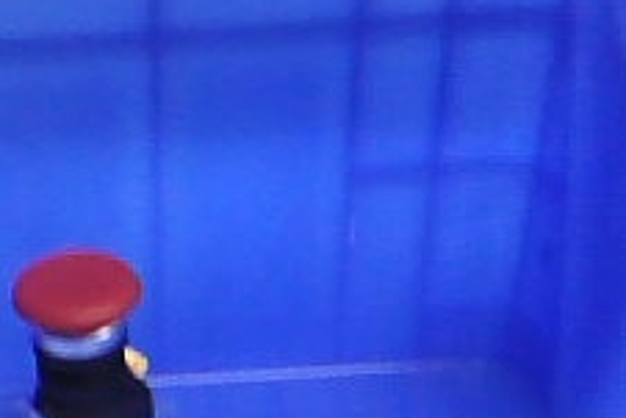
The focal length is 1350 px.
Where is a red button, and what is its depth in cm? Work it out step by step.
Location: (70, 294)
Endpoints: (15, 293), (139, 293)
Apparent size = 139 - 15 = 124 px
Actual size: about 3.6 cm
Distance = focal length * actual size / apparent size = 1350 * 3.6 / 124 = 39.2 cm
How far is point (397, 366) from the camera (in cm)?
47.1
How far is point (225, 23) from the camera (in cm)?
40.6
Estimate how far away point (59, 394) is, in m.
0.40
